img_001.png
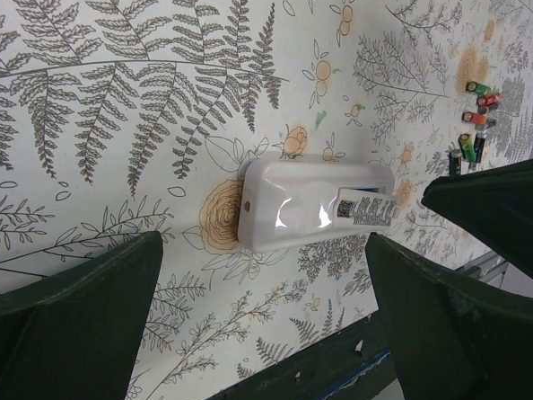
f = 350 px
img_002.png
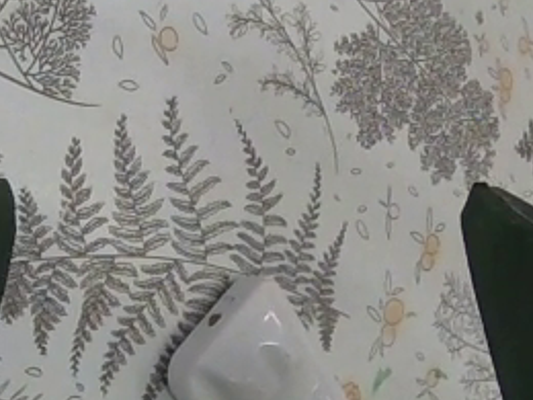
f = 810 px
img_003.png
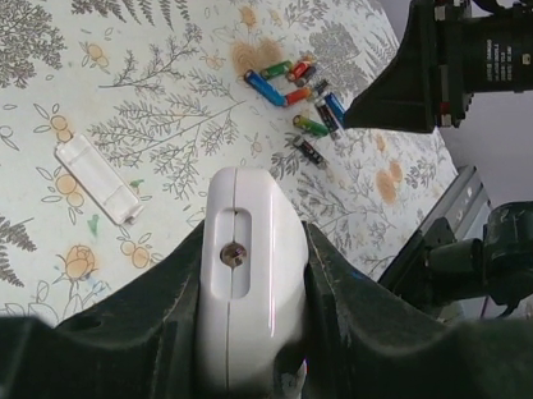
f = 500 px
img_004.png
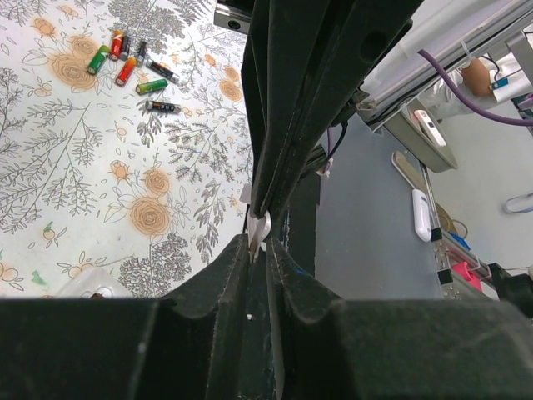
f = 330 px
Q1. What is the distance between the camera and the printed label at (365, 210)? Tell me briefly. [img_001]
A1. The printed label at (365, 210) sits about 21.9 centimetres away.

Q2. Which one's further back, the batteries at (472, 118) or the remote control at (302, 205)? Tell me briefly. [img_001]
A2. The batteries is further.

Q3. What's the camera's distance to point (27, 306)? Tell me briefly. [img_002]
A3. I'd estimate 22.9 centimetres.

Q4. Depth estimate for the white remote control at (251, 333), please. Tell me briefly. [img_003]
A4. Around 9.0 centimetres.

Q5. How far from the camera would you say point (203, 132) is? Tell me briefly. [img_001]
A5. 16.0 centimetres from the camera.

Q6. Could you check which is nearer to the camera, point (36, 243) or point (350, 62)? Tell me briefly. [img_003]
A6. Point (36, 243), it seems.

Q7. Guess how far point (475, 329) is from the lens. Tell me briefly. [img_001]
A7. 7.2 centimetres from the camera.

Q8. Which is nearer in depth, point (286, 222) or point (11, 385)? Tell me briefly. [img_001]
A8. That would be point (11, 385).

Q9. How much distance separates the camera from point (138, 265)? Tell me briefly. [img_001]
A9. Roughly 12.5 centimetres.

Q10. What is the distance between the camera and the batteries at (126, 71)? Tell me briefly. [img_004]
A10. The camera is 36.9 centimetres from the batteries at (126, 71).

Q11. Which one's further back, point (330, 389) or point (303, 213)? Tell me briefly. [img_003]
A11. Farther: point (303, 213)

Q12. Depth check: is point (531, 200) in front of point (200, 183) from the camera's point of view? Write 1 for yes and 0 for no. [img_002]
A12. 0

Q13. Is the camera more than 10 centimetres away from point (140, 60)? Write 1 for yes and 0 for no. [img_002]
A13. 1

